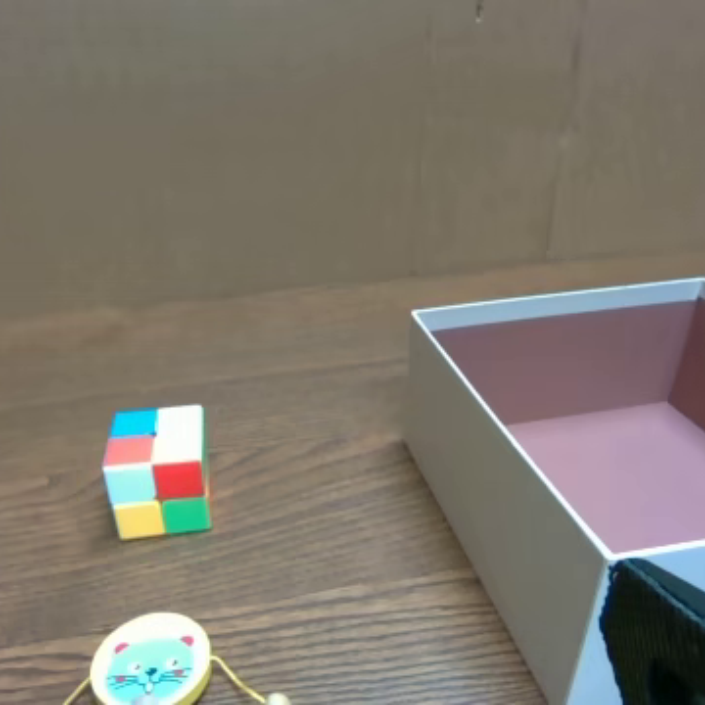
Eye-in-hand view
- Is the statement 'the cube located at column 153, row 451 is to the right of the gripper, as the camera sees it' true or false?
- False.
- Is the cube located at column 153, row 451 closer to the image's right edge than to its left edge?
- No.
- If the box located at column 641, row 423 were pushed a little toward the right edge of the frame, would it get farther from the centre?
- Yes.
